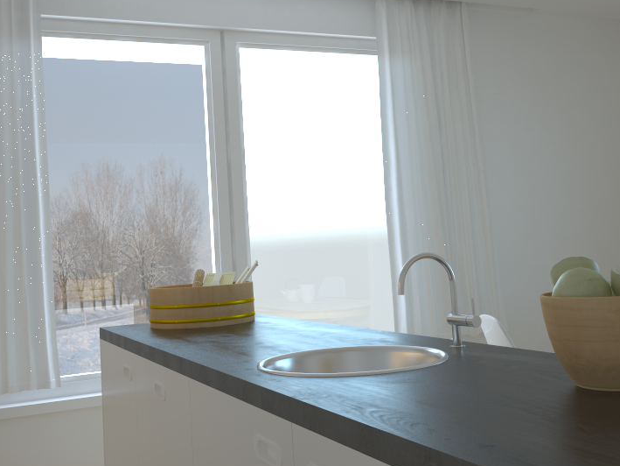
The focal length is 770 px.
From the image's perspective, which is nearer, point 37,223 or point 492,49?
point 37,223

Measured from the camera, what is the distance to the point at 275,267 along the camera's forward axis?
14.5 ft

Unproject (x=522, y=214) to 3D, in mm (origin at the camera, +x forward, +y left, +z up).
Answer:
(5082, -1391, 125)

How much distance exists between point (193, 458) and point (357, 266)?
291 centimetres

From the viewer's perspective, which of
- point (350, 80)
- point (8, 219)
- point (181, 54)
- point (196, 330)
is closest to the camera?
point (196, 330)

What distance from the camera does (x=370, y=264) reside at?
15.4ft

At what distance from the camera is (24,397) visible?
12.5 feet

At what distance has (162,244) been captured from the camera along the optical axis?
4167mm

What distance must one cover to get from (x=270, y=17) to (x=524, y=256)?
224 cm

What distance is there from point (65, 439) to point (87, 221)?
1073 millimetres

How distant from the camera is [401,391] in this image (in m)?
1.27

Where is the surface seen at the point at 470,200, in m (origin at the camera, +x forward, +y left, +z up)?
(4.81, -0.99, 0.21)

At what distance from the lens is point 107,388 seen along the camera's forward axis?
2.81 m

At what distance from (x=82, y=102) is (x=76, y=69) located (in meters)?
0.18

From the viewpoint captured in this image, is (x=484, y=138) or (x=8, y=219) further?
(x=484, y=138)

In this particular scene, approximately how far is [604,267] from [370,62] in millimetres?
2173

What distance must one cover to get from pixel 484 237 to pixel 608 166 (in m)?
1.24

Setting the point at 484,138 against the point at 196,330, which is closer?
the point at 196,330

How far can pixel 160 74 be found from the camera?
4.20 metres

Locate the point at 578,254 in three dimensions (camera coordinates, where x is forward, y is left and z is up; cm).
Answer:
(526, -181, -14)

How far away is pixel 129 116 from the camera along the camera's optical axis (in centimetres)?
412

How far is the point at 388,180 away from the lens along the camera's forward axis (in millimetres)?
4633

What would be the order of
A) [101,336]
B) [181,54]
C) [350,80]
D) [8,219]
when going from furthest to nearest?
[350,80]
[181,54]
[8,219]
[101,336]
